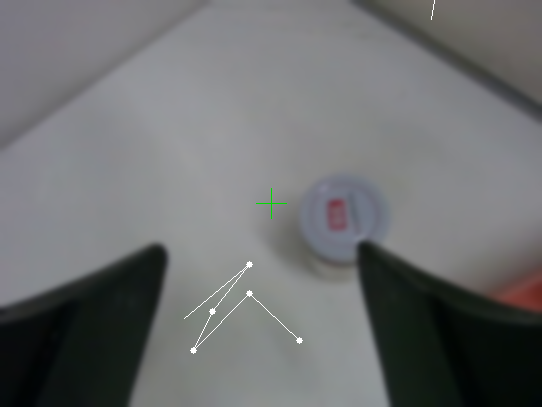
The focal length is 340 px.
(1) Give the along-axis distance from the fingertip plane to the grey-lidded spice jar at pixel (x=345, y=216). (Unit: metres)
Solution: Around 0.056 metres.
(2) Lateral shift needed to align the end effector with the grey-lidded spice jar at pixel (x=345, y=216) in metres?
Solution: Right 0.053 metres.
